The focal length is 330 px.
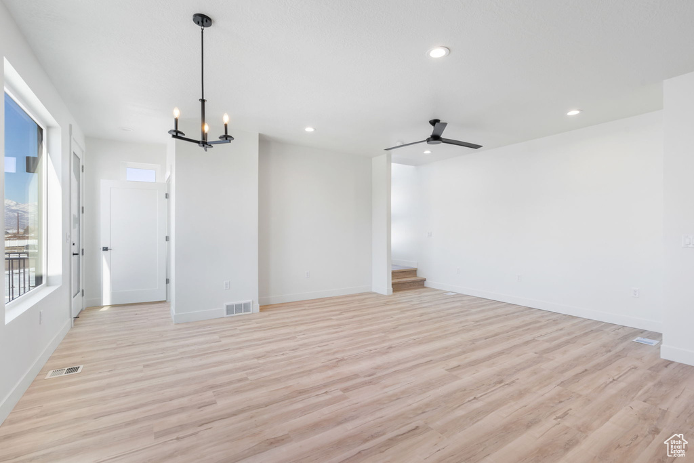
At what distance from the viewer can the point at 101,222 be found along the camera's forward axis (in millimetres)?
5324

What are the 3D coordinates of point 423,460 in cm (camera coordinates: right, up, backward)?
(41, -123, -176)

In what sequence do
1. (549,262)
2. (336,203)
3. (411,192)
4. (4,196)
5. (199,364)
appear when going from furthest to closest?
1. (411,192)
2. (336,203)
3. (549,262)
4. (199,364)
5. (4,196)

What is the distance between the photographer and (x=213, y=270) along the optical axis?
186 inches

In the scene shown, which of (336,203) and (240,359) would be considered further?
(336,203)

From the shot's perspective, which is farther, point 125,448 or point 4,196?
point 4,196

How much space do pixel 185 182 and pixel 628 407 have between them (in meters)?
5.16

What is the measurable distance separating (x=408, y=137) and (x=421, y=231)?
2643 millimetres

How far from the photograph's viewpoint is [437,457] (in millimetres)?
1775

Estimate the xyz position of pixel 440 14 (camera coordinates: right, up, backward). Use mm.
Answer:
(640, 1489, -2236)

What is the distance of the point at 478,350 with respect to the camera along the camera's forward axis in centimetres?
339

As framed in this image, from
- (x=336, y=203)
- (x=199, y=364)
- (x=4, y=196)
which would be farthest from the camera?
(x=336, y=203)

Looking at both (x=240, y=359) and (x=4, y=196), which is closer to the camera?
(x=4, y=196)

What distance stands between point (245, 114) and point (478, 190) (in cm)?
427

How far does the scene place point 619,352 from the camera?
10.9 ft

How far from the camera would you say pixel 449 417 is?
2.17m

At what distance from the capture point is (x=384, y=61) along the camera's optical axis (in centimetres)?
287

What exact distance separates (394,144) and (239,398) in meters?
4.59

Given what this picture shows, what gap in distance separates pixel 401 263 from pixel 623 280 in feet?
14.5

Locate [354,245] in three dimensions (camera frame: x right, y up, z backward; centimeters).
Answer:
(14, -27, -644)

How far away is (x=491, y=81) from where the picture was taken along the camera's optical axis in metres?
3.22

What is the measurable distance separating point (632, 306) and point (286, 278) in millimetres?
4963

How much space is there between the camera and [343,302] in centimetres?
563
